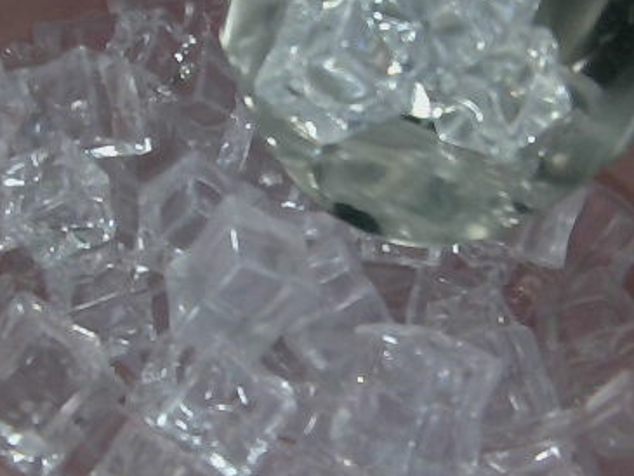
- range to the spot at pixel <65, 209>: 17.6 centimeters
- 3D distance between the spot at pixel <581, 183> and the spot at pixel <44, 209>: 11.5 centimeters
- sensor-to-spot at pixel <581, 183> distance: 17.3 centimeters
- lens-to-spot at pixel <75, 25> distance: 20.7 centimeters
